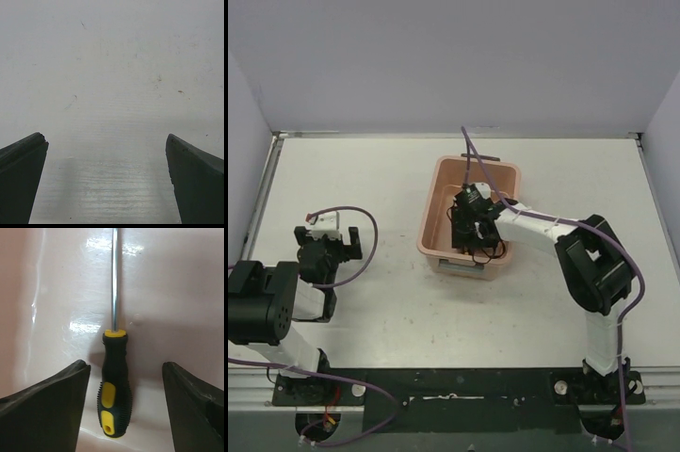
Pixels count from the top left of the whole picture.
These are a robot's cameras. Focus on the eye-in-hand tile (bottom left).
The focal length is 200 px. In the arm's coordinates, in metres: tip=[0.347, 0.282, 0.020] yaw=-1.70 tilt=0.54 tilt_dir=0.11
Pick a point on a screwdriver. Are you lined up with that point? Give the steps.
Screwdriver: pixel (115, 382)
Spot straight below the gripper: (124, 364)
Gap right in the image ≈ -0.004 m
Gap up in the image ≈ -0.007 m
Image right, in the arm's axes = (cos(yaw), sin(yaw)) = (cos(-1.70), sin(-1.70)) = (-0.129, -0.992)
Image up, in the arm's axes = (-sin(yaw), cos(yaw)) = (0.992, -0.129)
Move = gap right × image right + gap up × image up = -0.004 × (-0.129, -0.992) + (-0.007) × (0.992, -0.129) = (-0.006, 0.005) m
New position = tip + move = (0.347, 0.282) + (-0.006, 0.005) = (0.341, 0.287) m
Length of the move = √((-0.006)² + 0.005²) = 0.008 m
Lined up (within 0.02 m)? 0.008 < 0.02, so yes
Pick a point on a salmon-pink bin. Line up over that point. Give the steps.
Salmon-pink bin: pixel (222, 298)
Spot straight below the gripper: (124, 364)
Gap right in the image ≈ 0.061 m
Gap up in the image ≈ 0.050 m
Image right, in the arm's axes = (cos(yaw), sin(yaw)) = (cos(-1.70), sin(-1.70)) = (-0.129, -0.992)
Image up, in the arm's axes = (-sin(yaw), cos(yaw)) = (0.992, -0.129)
Move = gap right × image right + gap up × image up = 0.061 × (-0.129, -0.992) + 0.050 × (0.992, -0.129) = (0.042, -0.067) m
New position = tip + move = (0.347, 0.282) + (0.042, -0.067) = (0.389, 0.215) m
Length of the move = √(0.042² + (-0.067)²) = 0.079 m
Already lined up (within 0.02 m)? 0.079 ≥ 0.02, so no
